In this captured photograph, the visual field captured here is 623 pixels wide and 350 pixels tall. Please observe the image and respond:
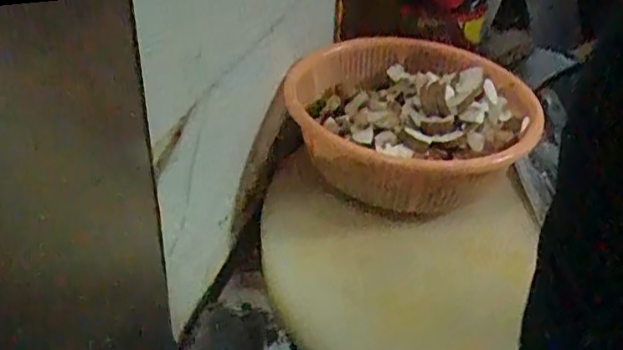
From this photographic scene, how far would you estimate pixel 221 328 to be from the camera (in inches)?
21.43

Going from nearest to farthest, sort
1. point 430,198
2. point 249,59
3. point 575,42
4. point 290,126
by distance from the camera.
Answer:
point 249,59 → point 430,198 → point 290,126 → point 575,42

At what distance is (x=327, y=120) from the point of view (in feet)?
2.019

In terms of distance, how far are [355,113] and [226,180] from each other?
14.8 cm

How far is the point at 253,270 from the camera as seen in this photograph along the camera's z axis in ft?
1.936

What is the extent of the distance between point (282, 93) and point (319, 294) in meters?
0.194

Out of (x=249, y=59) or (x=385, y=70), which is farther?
(x=385, y=70)

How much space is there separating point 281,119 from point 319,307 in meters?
0.186

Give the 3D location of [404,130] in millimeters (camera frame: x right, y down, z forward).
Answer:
(84, -40, 568)

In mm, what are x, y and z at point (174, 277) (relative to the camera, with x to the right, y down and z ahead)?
(-112, 84, 517)

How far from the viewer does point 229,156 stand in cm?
53.4

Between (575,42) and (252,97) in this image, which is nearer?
(252,97)

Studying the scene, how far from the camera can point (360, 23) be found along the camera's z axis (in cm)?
71.2

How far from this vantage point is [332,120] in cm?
61.4

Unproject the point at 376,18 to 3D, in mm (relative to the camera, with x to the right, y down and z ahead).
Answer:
(75, -182, 730)

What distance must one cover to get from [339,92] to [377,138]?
0.351 ft

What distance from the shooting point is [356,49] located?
0.645 metres

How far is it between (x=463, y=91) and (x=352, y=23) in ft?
0.600

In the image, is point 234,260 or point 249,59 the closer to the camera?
point 249,59

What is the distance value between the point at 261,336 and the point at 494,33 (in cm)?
50.8

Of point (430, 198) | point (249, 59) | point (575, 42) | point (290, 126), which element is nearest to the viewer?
point (249, 59)

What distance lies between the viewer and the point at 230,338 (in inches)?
21.33

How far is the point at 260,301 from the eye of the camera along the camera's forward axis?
21.94 inches
